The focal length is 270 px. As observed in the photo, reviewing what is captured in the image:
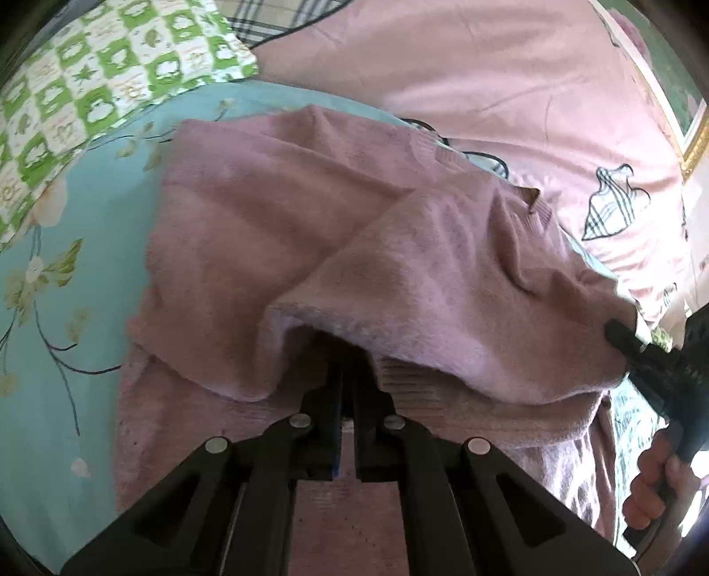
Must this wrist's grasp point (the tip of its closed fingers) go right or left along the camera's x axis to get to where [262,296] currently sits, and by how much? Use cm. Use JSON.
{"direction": "left", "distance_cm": 3.6}

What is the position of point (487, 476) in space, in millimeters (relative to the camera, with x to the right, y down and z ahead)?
(34, 45, 50)

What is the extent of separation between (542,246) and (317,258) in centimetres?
25.4

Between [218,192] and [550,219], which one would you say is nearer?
[218,192]

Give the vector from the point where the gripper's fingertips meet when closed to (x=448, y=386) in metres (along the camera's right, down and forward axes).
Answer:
(0.048, 0.009, -0.011)

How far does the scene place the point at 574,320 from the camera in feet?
0.51

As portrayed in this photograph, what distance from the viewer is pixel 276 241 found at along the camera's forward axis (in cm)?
12.7

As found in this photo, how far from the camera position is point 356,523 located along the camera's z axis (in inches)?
3.58

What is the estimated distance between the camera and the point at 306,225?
139 millimetres

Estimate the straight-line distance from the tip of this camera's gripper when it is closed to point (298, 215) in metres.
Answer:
0.08

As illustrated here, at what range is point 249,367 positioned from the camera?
0.10m

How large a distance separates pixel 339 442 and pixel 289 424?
16 mm

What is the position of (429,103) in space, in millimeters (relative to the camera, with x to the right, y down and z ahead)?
(88, -212, 237)

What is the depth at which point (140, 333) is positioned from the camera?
9.3 cm

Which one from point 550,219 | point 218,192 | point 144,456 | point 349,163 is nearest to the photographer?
point 144,456

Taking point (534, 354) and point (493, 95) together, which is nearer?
point (534, 354)

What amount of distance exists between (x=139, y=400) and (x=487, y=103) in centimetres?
38.1

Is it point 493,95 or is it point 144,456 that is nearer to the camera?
point 144,456

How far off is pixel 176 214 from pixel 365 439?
0.435 ft

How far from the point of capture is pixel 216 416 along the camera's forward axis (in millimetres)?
94

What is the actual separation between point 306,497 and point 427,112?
349 mm

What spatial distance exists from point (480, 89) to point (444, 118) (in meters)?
0.06

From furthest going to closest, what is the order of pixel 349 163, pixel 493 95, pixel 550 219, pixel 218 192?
pixel 550 219 → pixel 493 95 → pixel 349 163 → pixel 218 192

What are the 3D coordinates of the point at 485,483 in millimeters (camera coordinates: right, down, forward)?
(33, 46, 48)

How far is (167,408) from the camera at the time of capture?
0.09 m

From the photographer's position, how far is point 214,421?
0.304ft

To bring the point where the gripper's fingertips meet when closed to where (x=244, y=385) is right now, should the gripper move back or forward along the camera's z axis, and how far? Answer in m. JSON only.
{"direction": "back", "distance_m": 0.035}
